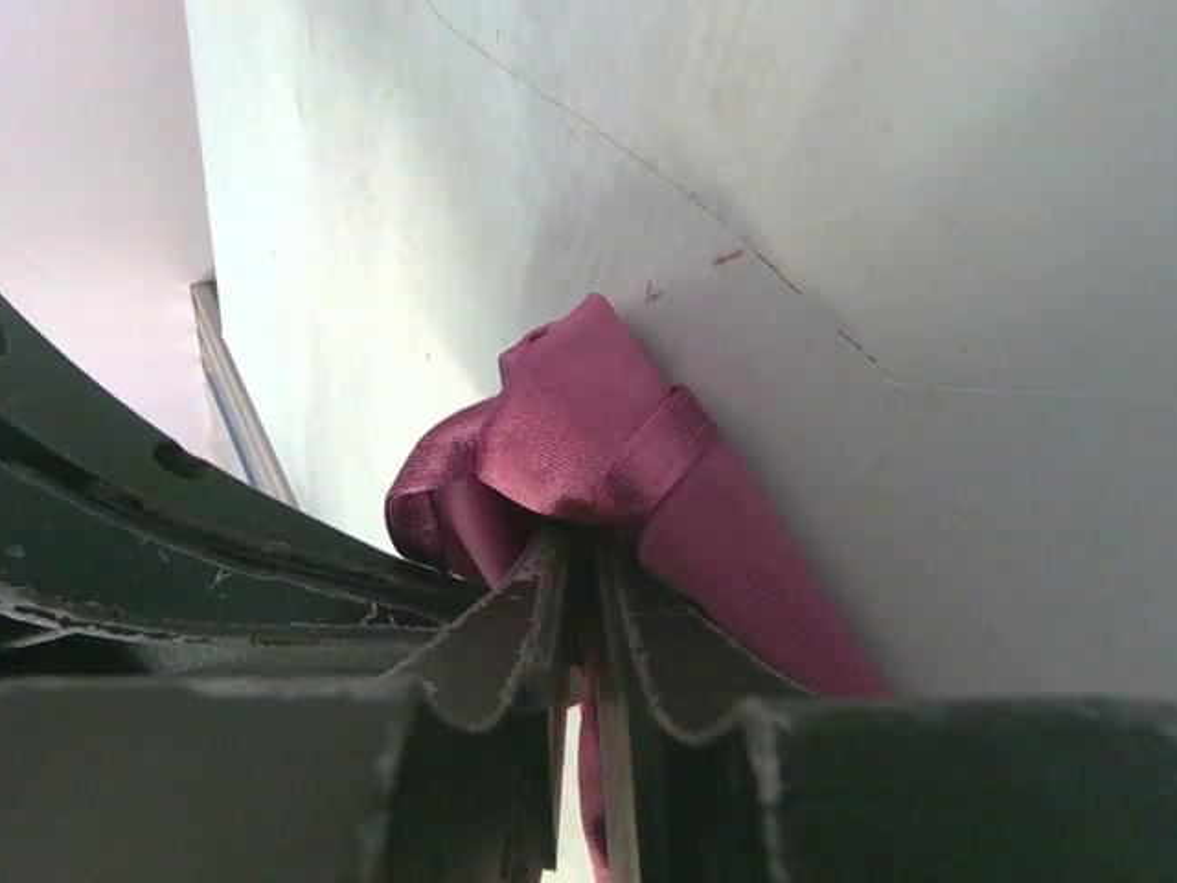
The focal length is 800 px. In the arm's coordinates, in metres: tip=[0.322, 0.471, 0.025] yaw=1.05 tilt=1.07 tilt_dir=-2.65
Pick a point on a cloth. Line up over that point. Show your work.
Cloth: pixel (593, 449)
Going straight down, the gripper lands at: (583, 531)
Gap right in the image ~ 0.020 m
Gap up in the image ~ 0.026 m
Image right, in the arm's axes = (cos(yaw), sin(yaw)) = (cos(1.05), sin(1.05)) = (0.498, 0.867)
Image up, in the arm's axes = (-sin(yaw), cos(yaw)) = (-0.867, 0.498)
Move = gap right * image right + gap up * image up = 0.020 * (0.498, 0.867) + 0.026 * (-0.867, 0.498) = (-0.013, 0.030) m
Goal = tip + move = (0.322, 0.471) + (-0.013, 0.030) = (0.309, 0.501) m
Length of the move = sqrt((-0.013)**2 + 0.030**2) = 0.033 m
Already lined up (within 0.02 m)? 0.033 >= 0.02, so no
